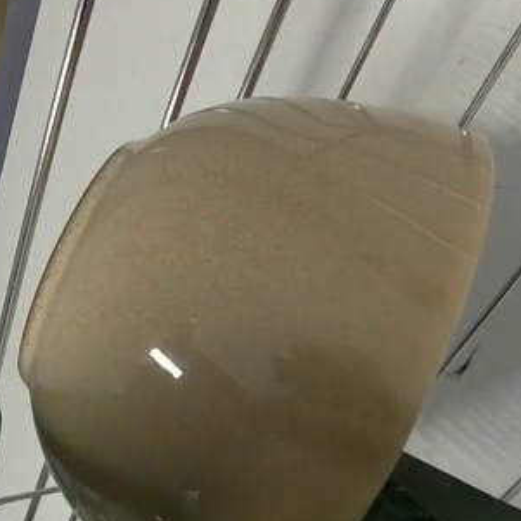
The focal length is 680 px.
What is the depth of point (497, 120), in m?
0.172
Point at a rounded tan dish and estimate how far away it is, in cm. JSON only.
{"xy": [255, 277], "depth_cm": 8.8}
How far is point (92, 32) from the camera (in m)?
0.265
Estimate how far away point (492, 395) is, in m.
0.190
